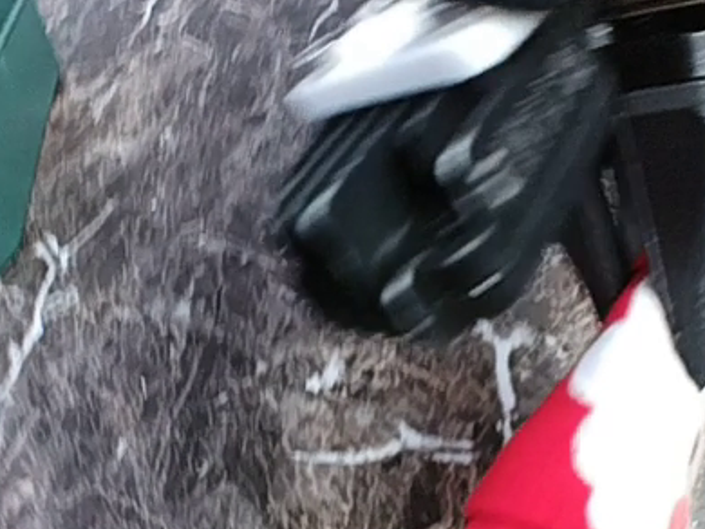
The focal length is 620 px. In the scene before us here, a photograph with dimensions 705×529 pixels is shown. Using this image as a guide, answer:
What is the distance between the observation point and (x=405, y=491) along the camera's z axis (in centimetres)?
21.8

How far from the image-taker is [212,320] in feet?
0.909

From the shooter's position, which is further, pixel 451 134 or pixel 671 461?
pixel 671 461

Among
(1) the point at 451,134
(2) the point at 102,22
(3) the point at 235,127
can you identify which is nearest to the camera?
(1) the point at 451,134

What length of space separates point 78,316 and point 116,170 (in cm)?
10.3

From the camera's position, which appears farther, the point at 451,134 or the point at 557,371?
the point at 557,371

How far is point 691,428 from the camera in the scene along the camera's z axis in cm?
11.8

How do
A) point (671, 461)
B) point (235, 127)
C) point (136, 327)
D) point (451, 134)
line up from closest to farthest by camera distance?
point (451, 134), point (671, 461), point (136, 327), point (235, 127)

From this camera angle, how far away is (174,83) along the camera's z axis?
40.0 centimetres

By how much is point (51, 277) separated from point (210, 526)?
0.168 metres

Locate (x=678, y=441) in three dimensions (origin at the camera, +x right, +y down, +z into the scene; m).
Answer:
(0.068, 0.037, 0.114)

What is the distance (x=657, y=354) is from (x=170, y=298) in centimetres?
22.6

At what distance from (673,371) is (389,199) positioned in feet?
0.295

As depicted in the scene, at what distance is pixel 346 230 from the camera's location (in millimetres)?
67

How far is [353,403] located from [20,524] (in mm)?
158

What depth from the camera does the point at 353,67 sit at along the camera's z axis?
7.9 centimetres

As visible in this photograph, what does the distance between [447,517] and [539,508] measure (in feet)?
0.361

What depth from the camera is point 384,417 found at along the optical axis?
0.779 ft

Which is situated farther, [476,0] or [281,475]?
[281,475]

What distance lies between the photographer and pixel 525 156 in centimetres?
6.9

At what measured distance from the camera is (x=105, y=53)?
44.6 centimetres

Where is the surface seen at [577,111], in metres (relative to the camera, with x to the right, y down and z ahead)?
(0.029, -0.020, 0.076)

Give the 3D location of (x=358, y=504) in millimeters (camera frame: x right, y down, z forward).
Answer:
(1, 89, 218)
